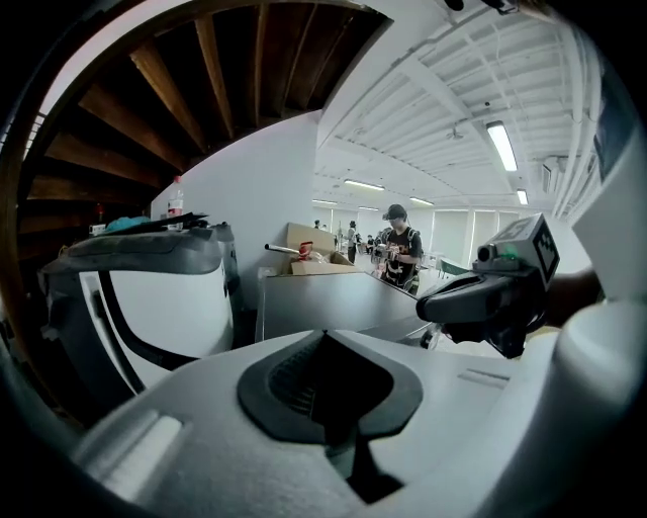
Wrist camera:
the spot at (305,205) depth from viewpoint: 177 centimetres.
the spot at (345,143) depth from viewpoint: 239 centimetres.
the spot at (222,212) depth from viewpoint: 138 centimetres.
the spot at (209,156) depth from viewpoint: 116 centimetres.
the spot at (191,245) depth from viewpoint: 35 centimetres.
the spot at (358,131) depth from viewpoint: 205 centimetres.
